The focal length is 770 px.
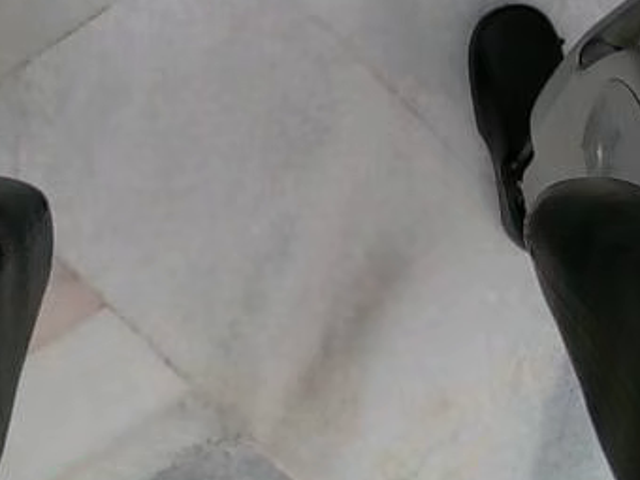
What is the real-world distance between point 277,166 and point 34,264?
1.766 ft

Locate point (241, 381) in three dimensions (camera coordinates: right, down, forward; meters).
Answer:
(-0.070, 0.123, 0.686)

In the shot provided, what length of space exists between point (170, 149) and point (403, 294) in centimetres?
22.9

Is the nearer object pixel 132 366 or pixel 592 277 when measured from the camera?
pixel 592 277

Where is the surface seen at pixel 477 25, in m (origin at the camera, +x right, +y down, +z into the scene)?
(0.119, -0.164, 0.586)

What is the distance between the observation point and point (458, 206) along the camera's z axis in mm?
628

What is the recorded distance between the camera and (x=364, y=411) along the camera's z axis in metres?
0.686

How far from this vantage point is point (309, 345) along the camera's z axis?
0.672 meters

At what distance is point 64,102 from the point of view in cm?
62.3

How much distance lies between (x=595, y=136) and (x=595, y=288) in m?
0.239

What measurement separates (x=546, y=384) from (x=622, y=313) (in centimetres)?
61.3

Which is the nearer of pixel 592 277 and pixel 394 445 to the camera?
pixel 592 277

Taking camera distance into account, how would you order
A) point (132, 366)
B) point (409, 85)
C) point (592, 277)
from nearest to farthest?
1. point (592, 277)
2. point (409, 85)
3. point (132, 366)

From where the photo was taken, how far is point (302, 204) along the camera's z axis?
63.6 centimetres

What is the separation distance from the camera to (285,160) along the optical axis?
627 mm

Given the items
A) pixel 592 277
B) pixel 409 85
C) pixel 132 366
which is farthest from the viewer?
pixel 132 366

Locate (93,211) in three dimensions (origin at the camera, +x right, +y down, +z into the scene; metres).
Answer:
(-0.197, -0.024, 0.650)

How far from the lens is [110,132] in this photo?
62.8cm

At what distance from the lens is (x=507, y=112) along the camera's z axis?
55.9 cm

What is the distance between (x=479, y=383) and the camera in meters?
0.671

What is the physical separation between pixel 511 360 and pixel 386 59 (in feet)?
0.884

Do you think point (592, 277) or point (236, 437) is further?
point (236, 437)

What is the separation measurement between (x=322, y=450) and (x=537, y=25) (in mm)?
401
